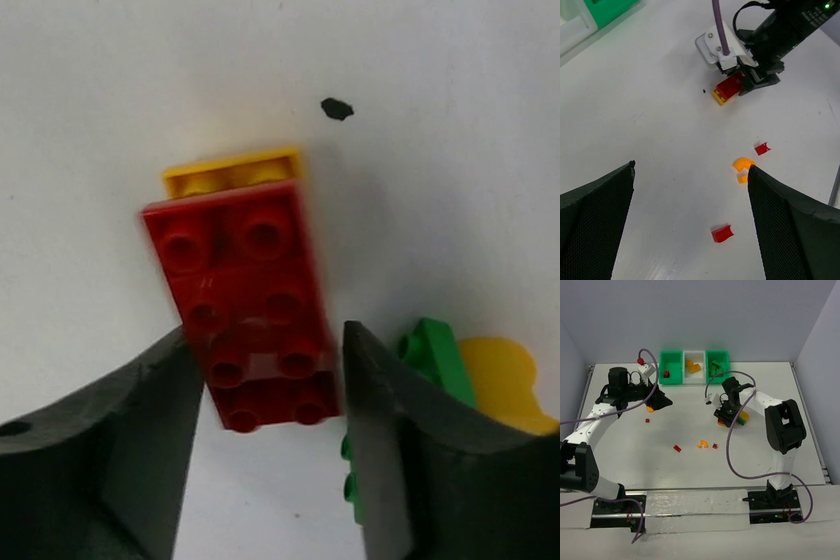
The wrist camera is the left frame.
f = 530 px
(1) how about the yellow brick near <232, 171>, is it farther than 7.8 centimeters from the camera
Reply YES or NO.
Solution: YES
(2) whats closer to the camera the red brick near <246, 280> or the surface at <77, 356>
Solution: red brick near <246, 280>
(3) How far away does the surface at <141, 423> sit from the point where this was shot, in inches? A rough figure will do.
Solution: 4
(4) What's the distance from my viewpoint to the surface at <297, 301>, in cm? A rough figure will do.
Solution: 12
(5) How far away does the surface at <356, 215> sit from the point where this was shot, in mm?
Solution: 143
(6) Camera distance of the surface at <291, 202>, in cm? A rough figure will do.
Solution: 11
